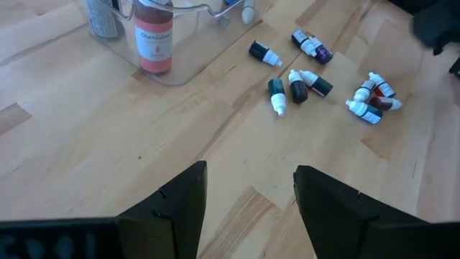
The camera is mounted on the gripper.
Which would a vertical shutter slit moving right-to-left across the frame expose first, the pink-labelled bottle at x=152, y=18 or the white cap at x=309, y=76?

The white cap

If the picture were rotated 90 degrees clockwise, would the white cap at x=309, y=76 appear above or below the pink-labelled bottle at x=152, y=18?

Below

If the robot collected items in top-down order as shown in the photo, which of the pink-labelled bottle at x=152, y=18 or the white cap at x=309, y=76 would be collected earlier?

The pink-labelled bottle

